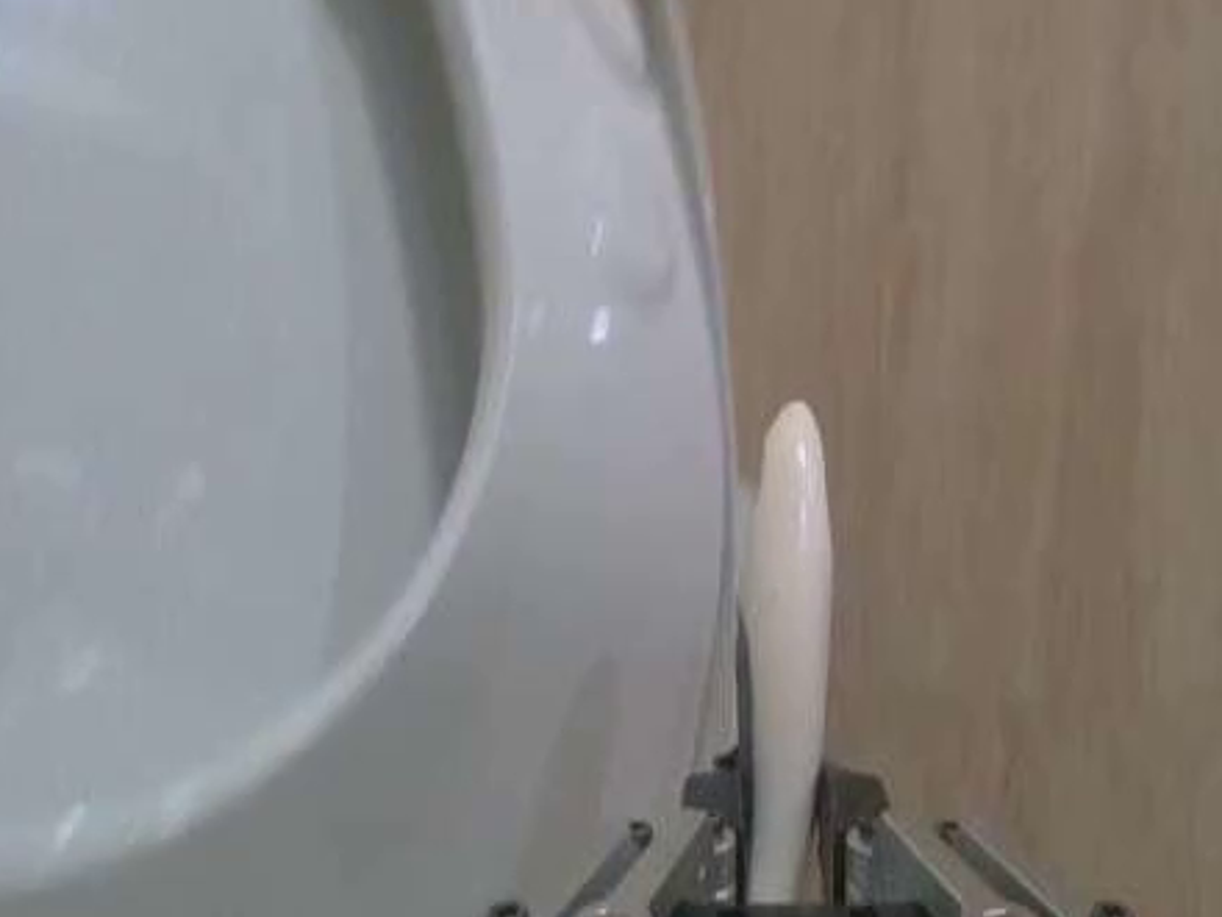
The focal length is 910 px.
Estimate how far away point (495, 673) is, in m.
0.238
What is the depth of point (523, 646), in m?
0.244
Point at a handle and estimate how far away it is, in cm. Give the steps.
Location: (787, 615)
Opposite edges: (748, 653), (829, 653)
Size in pixels = 829 - 748 = 81 px
Physical size ~ 1.9 cm
Depth = focal length * physical size / size in pixels = 910 * 1.9 / 81 = 21.3 cm
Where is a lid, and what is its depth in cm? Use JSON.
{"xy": [181, 395], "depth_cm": 24.1}
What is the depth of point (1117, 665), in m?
0.497
